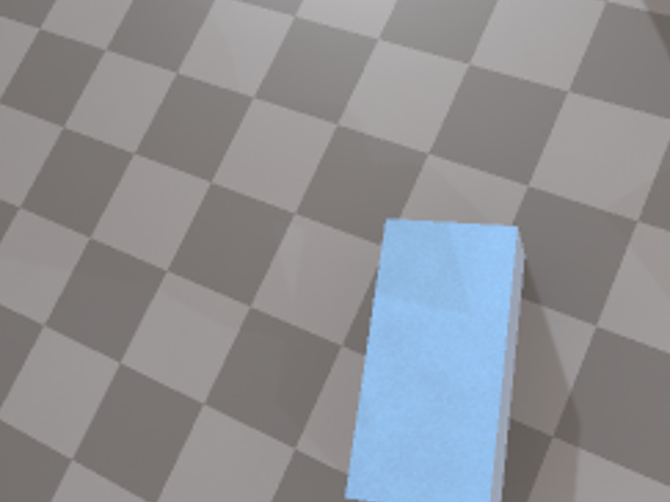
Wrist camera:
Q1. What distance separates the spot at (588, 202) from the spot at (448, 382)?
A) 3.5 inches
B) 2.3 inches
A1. B

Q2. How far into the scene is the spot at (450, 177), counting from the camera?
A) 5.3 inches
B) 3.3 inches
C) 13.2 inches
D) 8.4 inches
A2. D

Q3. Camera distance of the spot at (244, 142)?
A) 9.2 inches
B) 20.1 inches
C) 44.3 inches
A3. A

